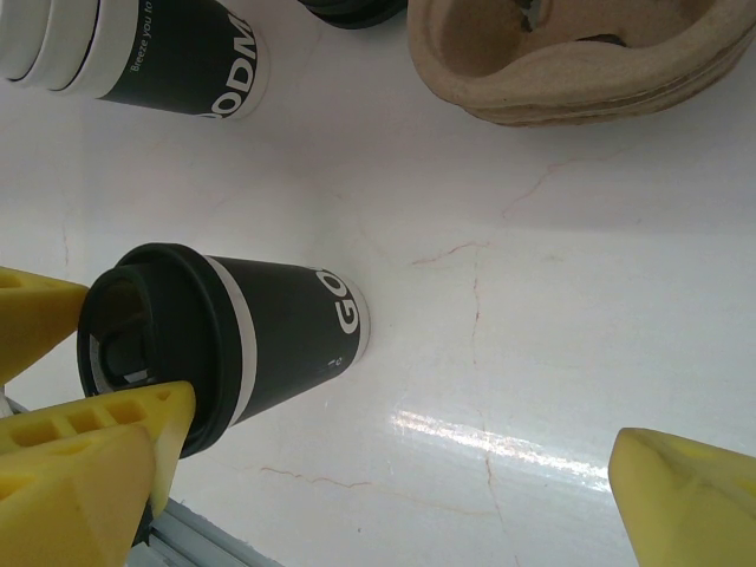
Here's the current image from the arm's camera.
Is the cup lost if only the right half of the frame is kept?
yes
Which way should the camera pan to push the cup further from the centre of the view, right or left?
right
